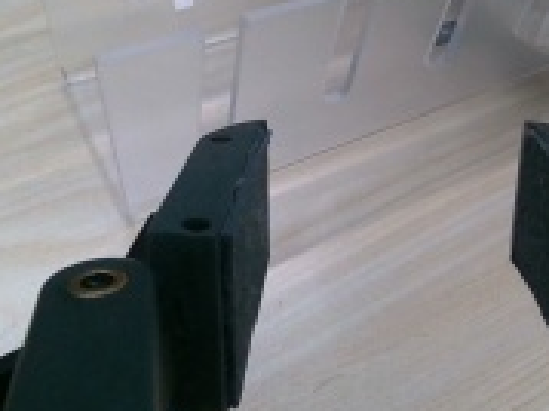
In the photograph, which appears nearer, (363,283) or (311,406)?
(311,406)

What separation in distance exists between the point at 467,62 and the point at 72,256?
0.461 feet

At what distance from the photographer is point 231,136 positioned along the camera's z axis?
0.110m

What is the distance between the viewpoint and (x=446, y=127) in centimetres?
23.5

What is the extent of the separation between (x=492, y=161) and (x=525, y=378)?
0.258 feet

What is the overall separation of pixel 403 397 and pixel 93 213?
105mm

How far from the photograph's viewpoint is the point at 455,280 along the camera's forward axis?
7.88 inches

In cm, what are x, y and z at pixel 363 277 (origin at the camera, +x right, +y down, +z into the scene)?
(2.7, 2.2, 19.9)

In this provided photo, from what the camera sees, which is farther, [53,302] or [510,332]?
[510,332]

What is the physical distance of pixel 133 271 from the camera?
79 millimetres

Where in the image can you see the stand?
[207, 41]

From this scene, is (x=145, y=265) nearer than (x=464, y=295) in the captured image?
Yes

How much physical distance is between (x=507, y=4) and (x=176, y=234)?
16.3cm

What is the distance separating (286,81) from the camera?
0.183m

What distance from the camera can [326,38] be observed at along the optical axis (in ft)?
0.581

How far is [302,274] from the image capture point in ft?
0.652

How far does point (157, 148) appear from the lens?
0.180m

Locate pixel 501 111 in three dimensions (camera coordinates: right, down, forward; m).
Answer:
(0.086, -0.035, 0.241)
